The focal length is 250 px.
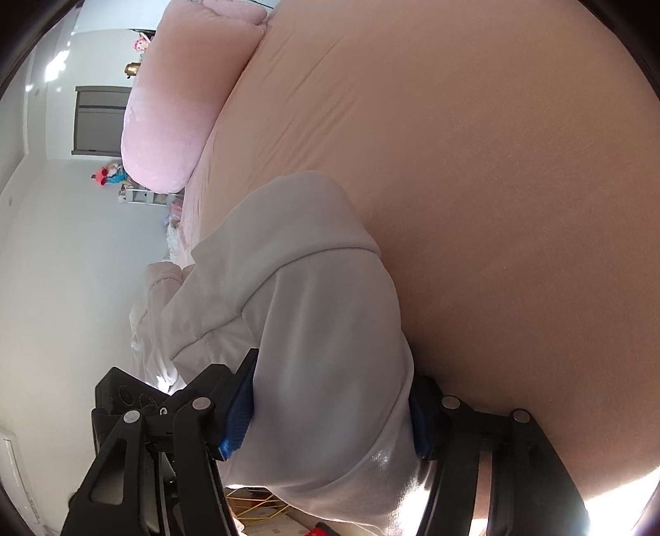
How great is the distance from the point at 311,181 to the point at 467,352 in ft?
0.315

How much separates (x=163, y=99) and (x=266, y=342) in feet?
2.890

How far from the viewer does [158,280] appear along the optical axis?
256 mm

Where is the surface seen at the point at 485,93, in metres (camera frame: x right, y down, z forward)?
(0.073, -0.089, 0.077)

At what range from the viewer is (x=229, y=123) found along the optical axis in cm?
48.5

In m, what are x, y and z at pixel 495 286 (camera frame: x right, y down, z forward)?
(0.062, 0.001, 0.081)

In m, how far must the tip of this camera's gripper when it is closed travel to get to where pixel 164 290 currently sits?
0.233

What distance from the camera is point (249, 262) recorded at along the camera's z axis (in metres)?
0.098

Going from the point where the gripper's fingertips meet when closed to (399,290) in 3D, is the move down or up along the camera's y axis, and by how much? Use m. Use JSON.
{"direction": "up", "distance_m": 0.033}

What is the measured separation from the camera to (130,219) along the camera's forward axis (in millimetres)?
1781

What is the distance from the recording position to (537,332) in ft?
0.218

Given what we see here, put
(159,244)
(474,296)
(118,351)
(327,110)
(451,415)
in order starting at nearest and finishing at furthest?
1. (451,415)
2. (474,296)
3. (327,110)
4. (118,351)
5. (159,244)

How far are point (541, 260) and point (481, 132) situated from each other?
0.198 ft

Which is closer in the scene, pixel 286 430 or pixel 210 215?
pixel 286 430

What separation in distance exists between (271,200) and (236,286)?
39mm

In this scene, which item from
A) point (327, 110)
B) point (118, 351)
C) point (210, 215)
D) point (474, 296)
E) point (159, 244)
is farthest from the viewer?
point (159, 244)

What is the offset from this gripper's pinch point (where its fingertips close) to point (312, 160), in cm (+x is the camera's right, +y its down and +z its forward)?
(-1.5, -13.3, 5.5)

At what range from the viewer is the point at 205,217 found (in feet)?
1.683

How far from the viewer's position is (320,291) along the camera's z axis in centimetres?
8.7

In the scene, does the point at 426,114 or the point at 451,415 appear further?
the point at 426,114

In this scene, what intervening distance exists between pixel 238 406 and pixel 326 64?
28.0cm

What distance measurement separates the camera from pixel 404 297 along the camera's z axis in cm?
11.6

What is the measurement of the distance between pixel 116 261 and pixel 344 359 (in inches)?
91.46

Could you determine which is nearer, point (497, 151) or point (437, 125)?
point (497, 151)

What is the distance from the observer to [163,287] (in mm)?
256

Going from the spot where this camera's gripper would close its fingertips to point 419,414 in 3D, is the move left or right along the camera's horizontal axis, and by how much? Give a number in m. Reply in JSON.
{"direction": "right", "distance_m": 0.029}

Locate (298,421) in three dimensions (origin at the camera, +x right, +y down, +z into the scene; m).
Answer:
(-0.011, 0.048, 0.079)
